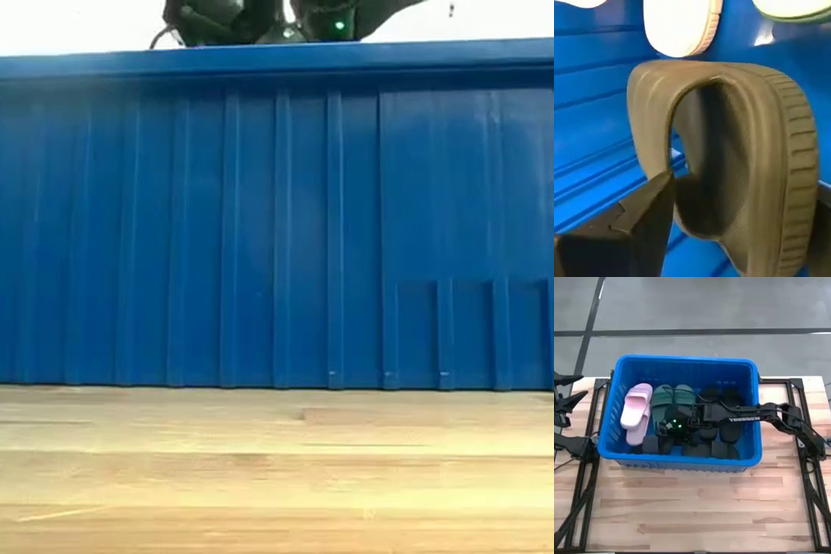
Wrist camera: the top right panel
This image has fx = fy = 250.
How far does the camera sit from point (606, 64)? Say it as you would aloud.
twenty-two centimetres
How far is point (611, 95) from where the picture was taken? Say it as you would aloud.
twenty-two centimetres
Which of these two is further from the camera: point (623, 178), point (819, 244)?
point (623, 178)
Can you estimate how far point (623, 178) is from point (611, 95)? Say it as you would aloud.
seven centimetres
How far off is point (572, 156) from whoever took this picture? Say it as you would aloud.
twenty-one centimetres
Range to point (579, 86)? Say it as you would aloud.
twenty centimetres
